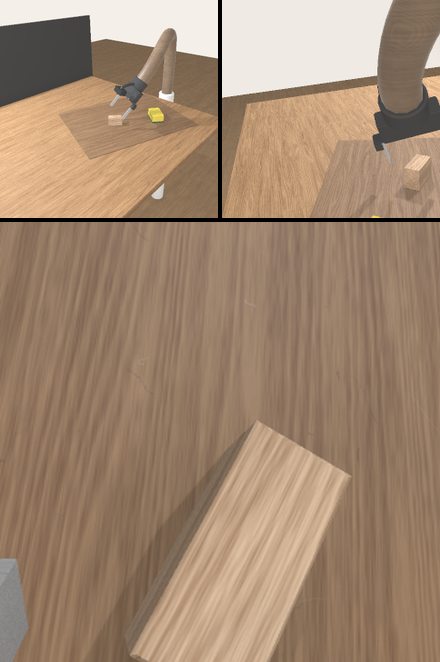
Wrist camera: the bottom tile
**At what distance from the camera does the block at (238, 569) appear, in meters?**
0.134 m.

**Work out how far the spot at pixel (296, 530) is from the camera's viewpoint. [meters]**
About 0.139 m from the camera.

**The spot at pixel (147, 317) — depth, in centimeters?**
Roughly 18.9 cm from the viewpoint.

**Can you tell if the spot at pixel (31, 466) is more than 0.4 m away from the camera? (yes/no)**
No

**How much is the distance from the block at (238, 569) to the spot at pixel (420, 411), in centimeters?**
It comes to 10.9 cm.

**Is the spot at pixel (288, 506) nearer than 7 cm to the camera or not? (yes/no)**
No

